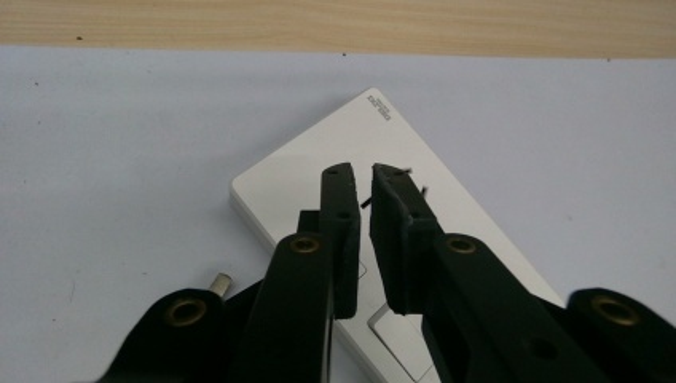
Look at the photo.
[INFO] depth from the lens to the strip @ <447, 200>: 15.9 centimeters
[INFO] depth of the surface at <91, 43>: 19.0 centimeters
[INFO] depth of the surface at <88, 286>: 13.9 centimeters
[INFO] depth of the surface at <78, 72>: 16.4 centimeters
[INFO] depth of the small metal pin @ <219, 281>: 14.8 centimeters
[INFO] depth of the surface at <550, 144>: 21.4 centimeters
